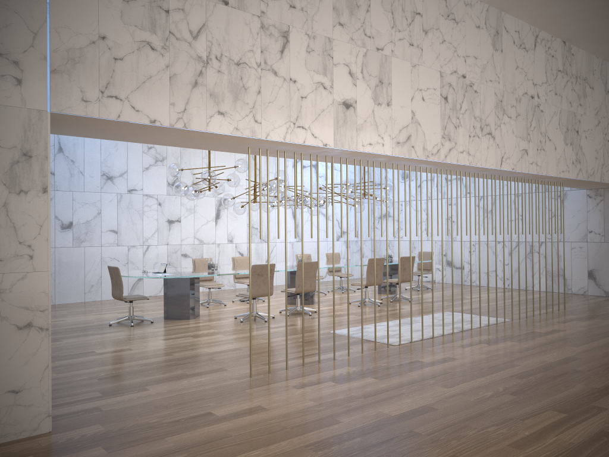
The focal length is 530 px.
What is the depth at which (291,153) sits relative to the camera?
21.0 feet

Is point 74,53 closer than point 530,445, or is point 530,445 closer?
point 530,445

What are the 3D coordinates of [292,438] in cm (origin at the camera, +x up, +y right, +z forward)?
(-156, -9, 393)

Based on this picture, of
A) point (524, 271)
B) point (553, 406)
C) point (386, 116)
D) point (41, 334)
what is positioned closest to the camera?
point (41, 334)

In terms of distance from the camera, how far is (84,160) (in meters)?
12.0

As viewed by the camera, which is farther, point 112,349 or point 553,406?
point 112,349

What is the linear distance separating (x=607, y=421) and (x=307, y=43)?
15.0 ft

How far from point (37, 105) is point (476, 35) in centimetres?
629

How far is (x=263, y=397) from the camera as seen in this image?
4.91 metres

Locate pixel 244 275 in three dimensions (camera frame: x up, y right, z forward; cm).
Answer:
(-108, -138, 1207)

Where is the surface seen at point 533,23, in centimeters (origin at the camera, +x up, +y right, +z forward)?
(343, 384, 883)

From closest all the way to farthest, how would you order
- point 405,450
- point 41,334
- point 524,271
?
point 405,450 → point 41,334 → point 524,271

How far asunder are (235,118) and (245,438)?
2.94 m

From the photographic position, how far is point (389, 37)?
6650mm

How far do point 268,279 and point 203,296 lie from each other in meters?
7.42

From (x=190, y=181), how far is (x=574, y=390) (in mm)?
10612

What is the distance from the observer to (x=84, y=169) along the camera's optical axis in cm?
1200

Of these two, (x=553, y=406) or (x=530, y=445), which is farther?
(x=553, y=406)

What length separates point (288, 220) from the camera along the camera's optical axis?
15.7m

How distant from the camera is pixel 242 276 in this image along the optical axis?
12040mm

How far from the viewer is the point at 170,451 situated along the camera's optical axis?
3.72m

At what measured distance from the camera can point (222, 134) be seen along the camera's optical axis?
5.17 meters

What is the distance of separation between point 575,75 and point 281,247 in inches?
344
